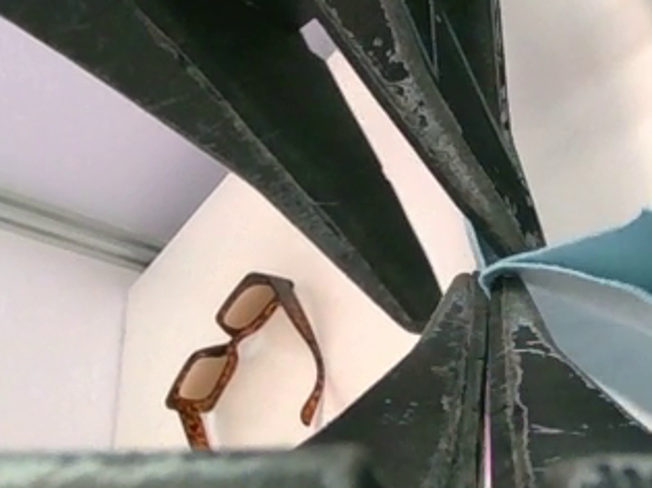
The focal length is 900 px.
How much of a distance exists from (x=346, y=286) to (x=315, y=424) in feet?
0.329

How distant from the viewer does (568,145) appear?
1.670 feet

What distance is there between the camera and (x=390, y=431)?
0.085 metres

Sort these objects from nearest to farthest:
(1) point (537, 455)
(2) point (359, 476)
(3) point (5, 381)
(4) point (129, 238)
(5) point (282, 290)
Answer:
(2) point (359, 476) → (1) point (537, 455) → (5) point (282, 290) → (3) point (5, 381) → (4) point (129, 238)

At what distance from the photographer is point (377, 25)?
139 millimetres

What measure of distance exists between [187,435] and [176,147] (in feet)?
1.099

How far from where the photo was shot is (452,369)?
0.330ft

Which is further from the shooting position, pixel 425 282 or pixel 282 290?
pixel 282 290

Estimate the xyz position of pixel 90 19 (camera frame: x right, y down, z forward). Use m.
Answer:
(-0.036, -0.035, 0.146)

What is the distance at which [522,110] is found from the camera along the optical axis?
55.7 centimetres

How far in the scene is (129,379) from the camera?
3.181 feet

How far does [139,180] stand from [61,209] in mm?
95

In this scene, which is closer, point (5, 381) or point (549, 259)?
point (549, 259)

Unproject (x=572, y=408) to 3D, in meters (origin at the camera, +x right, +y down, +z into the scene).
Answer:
(0.025, 0.016, 0.087)

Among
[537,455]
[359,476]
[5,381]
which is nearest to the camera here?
[359,476]

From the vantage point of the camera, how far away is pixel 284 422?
26.73 inches

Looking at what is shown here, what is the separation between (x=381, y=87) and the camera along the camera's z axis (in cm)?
14.4

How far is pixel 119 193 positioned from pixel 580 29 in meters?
0.623

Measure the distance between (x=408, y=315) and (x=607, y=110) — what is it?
372mm

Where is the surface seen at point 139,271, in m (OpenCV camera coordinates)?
(-0.205, 0.030, 1.086)

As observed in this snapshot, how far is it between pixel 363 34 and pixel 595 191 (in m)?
0.367

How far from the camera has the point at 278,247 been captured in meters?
0.787

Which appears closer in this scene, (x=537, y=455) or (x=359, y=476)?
(x=359, y=476)
